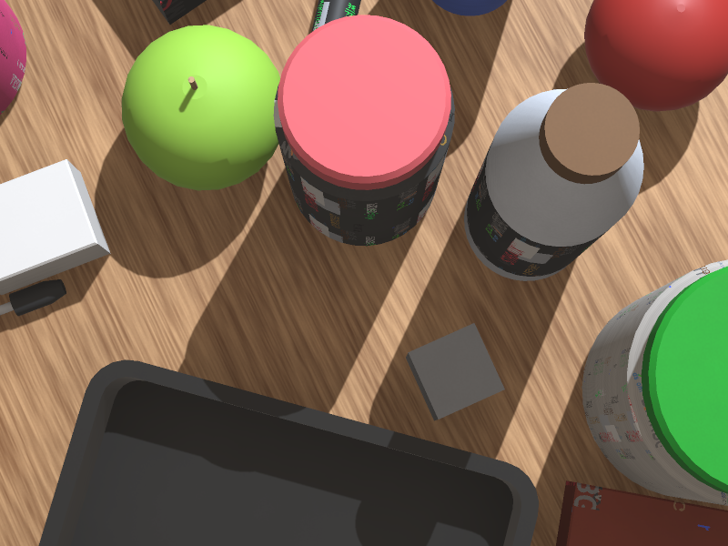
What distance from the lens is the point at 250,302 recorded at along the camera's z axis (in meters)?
0.545

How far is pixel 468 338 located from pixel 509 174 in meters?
0.104

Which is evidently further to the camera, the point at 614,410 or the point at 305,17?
the point at 305,17

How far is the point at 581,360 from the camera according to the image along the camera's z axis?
0.541 meters

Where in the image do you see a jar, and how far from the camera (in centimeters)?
(364, 127), 42.6 centimeters

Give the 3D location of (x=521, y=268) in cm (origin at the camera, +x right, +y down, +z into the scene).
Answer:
(6.5, -0.2, 51.3)

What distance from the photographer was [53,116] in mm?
556

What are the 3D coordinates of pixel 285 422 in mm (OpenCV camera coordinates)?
(-34, 64, 534)

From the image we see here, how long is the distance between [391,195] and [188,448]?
0.529ft

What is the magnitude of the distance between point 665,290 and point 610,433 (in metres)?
0.074

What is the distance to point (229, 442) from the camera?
533mm

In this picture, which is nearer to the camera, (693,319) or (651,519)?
(693,319)

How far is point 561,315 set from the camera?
21.42 inches

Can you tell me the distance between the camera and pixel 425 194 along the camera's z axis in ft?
1.584

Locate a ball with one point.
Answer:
[659,49]

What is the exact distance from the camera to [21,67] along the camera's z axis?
0.547m

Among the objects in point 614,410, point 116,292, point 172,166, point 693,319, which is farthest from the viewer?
point 116,292

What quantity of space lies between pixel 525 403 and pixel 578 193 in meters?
0.151

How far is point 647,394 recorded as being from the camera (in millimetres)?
428
